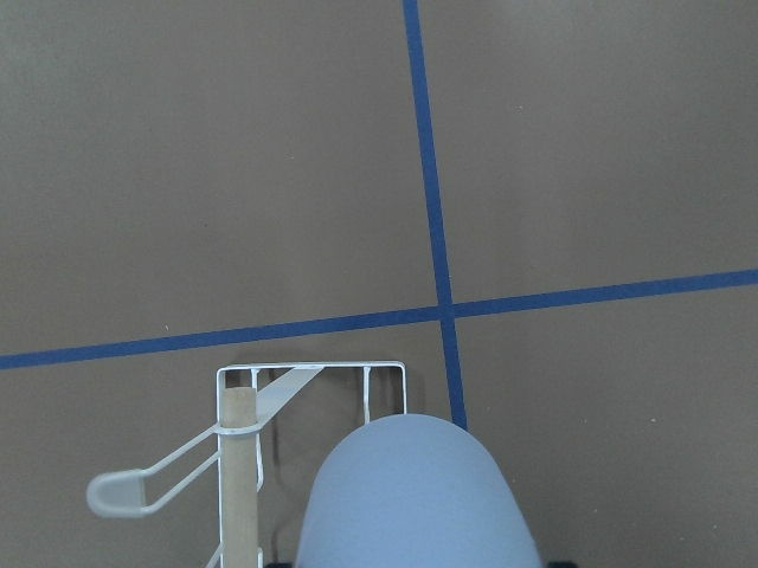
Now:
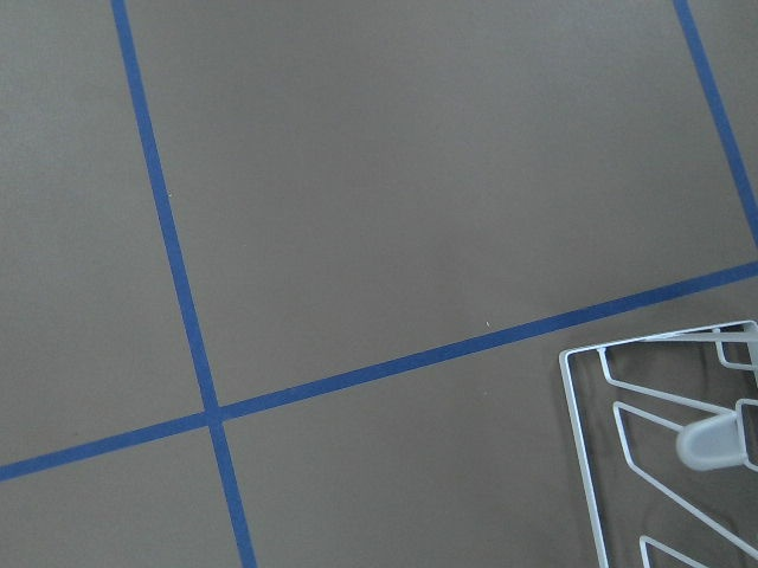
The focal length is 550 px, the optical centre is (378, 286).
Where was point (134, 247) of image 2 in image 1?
out of view
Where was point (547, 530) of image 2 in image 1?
[187, 521]
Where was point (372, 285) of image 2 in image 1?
[71, 272]
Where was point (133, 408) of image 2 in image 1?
out of view
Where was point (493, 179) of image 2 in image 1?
[197, 188]
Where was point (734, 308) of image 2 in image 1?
[394, 353]
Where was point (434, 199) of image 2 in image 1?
[140, 199]
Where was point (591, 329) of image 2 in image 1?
[259, 348]
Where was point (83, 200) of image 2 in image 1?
out of view
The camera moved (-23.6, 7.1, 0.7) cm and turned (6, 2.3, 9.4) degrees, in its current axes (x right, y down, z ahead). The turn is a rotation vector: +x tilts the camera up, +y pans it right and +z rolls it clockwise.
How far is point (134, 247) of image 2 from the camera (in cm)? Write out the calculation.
Match in image 1: out of view, so can't triangulate
Estimated depth ≈ 40.6 cm
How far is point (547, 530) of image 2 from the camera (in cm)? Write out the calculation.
Match in image 1: (187, 521)
Lens distortion: small
With the camera's turn undone = (187, 521) rotated by (-6, -2.3, -9.4) degrees = (199, 629)
Disparity in x = 199 - 547 = -348 px
Pixels from centre = 199 - 378 = -179 px
Depth = (focal length · move right - pixels from centre · move ahead) / disparity = (550 · (-23.6) - (-179) · 0.7) / (-348) = (-12980 - (-125.3)) / (-348) = -12854.7 / (-348) = 36.9 cm
